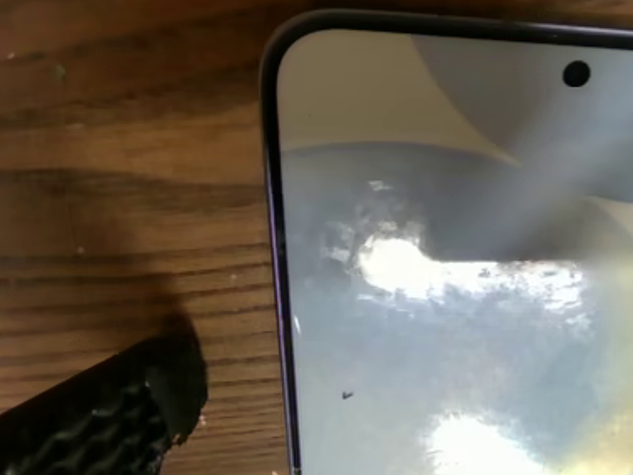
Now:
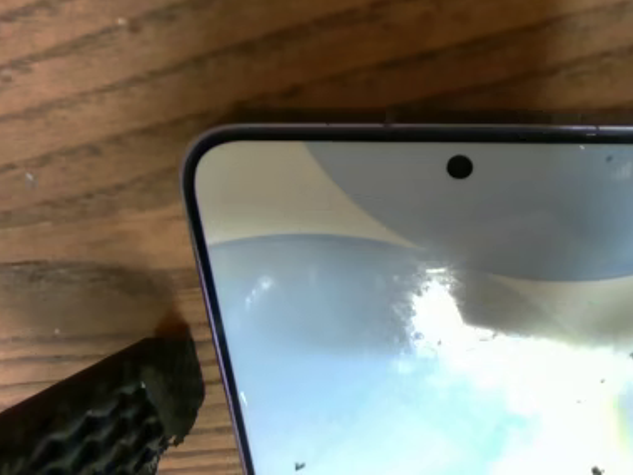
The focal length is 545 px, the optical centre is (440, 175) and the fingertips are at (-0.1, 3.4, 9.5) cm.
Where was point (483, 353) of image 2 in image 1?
[561, 278]
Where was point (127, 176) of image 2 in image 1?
[178, 74]
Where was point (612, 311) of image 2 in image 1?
out of view
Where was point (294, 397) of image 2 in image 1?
[350, 324]
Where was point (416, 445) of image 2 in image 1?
[471, 378]
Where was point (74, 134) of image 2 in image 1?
[119, 21]
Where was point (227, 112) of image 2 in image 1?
[304, 6]
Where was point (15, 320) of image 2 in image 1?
[33, 236]
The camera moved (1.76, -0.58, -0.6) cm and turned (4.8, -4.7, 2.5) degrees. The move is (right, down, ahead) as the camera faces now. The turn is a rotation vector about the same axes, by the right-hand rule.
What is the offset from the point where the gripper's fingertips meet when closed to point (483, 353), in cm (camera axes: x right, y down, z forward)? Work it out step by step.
In image 1: (561, 278)
Lens distortion: small
With the camera's turn undone = (561, 278) rotated by (-4.8, 4.7, -2.5) degrees = (617, 322)
Disparity in x = 617 - 483 = 134 px
Pixels from centre = 617 - 440 = 177 px
Depth = (focal length · move right - pixels from centre · move ahead) / disparity = (545 · 1.76 - 177 · (-0.6)) / 134 = (959.2 - (-106.2)) / 134 = 1065.4 / 134 = 8.0 cm
Right of the camera = (x - centre x) · depth / focal length = (483 - 440) · 8.0 / 545 = 0.6 cm
Down from the camera = (y - centre y) · depth / focal length = (353 - 175) · 8.0 / 545 = 2.6 cm
Offset = (right, down, depth) - fingertips = (0.6, 2.6, 8.0) - (-0.1, 3.4, 9.5) = (0.7, -0.8, -1.5) cm
Between the fingers? maybe
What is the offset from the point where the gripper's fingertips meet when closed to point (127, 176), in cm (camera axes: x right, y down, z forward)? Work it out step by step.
In image 1: (178, 74)
Lens distortion: small
With the camera's turn undone = (178, 74) rotated by (-4.8, 4.7, -2.5) degrees = (231, 133)
Disparity in x = 231 - 127 = 104 px
Pixels from centre = 231 - 440 = -209 px
Depth = (focal length · move right - pixels from centre · move ahead) / disparity = (545 · 1.76 - (-209) · (-0.6)) / 104 = (959.2 - 125.4) / 104 = 833.8 / 104 = 8.0 cm
Right of the camera = (x - centre x) · depth / focal length = (127 - 440) · 8.0 / 545 = -4.6 cm
Down from the camera = (y - centre y) · depth / focal length = (176 - 175) · 8.0 / 545 = 0.0 cm
Offset = (right, down, depth) - fingertips = (-4.6, 0.0, 8.0) - (-0.1, 3.4, 9.5) = (-4.5, -3.4, -1.5) cm
Between the fingers? no
